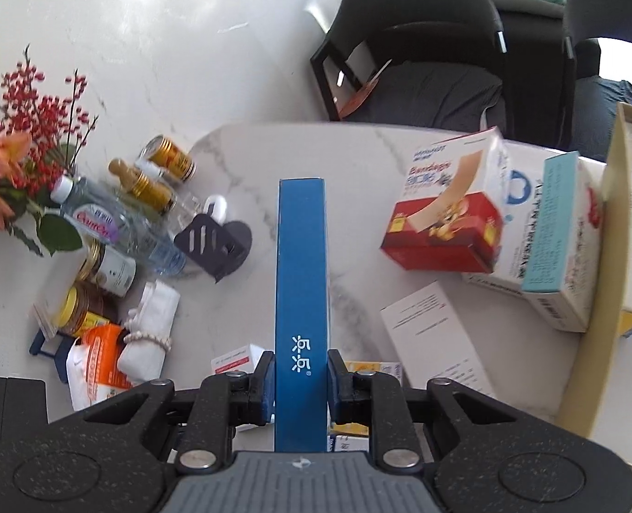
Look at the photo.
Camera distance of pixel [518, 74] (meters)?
0.789 meters, roughly.
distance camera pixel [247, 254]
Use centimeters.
The depth is 45.9 centimeters.
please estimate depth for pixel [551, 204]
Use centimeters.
The camera is 24.8 centimeters from pixel [551, 204].
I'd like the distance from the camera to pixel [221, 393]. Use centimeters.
Around 8.4 centimeters.
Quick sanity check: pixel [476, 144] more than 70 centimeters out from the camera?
no
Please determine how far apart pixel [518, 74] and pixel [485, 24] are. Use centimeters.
20.7 centimeters
